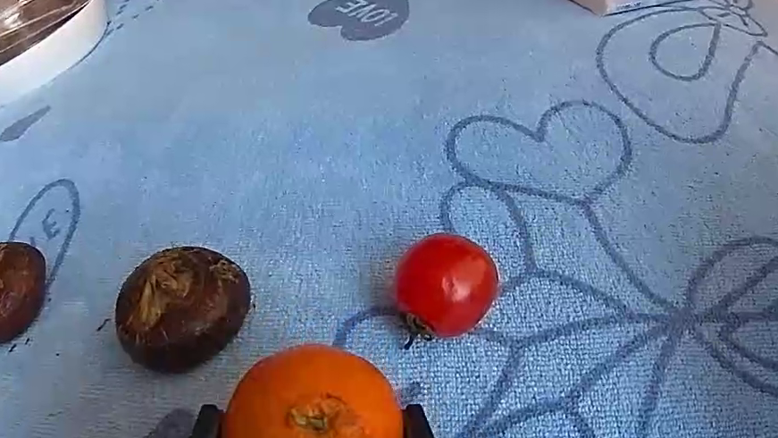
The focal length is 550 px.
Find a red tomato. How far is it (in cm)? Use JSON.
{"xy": [444, 283], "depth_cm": 13.8}
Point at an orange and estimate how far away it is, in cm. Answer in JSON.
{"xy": [313, 436], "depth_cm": 9.9}
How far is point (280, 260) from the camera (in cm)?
18.2
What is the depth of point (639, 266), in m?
0.150
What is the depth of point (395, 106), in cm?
22.6
